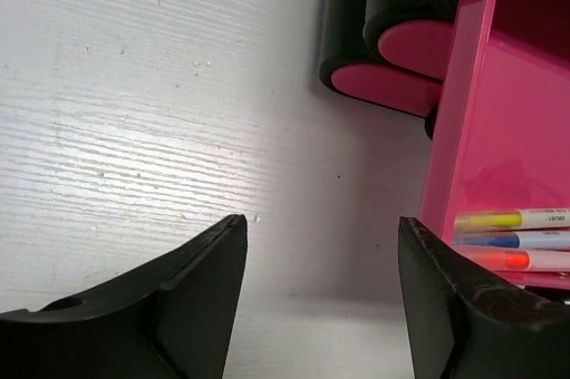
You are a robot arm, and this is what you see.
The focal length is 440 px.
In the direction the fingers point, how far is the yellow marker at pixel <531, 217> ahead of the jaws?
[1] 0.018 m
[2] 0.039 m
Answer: 2
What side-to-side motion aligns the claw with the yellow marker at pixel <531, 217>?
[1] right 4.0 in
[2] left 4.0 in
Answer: 1
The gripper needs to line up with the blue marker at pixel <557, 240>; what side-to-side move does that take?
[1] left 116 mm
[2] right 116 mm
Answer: 2
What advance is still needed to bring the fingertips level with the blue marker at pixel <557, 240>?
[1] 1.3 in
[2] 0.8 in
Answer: 1
